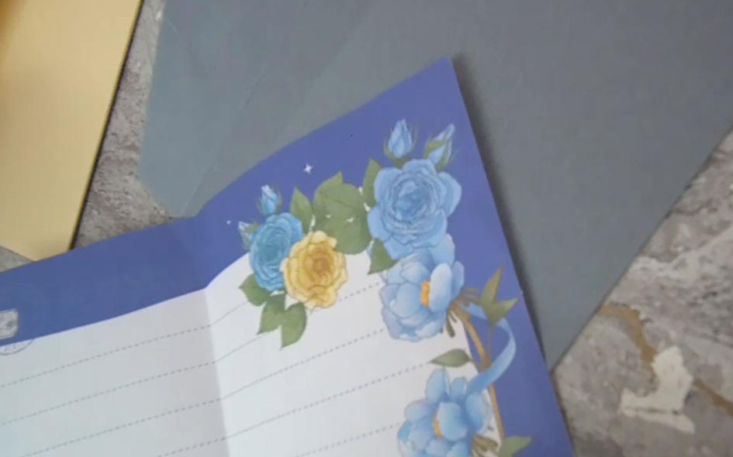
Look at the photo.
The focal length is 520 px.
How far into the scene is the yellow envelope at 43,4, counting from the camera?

9.2 inches

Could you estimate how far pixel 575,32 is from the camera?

4.1 inches

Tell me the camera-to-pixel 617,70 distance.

3.9 inches

